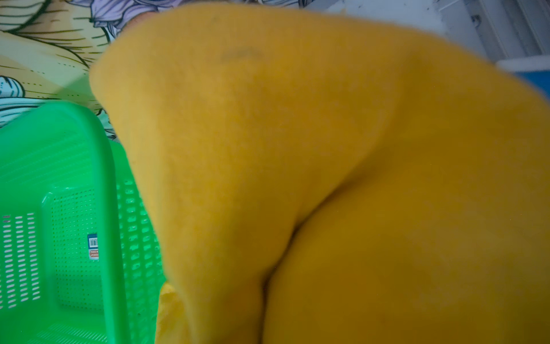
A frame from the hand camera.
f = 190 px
Q: Tell me how far the end effector's fingertips are from the green basket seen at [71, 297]. (in m) Round it.
A: approx. 0.40 metres
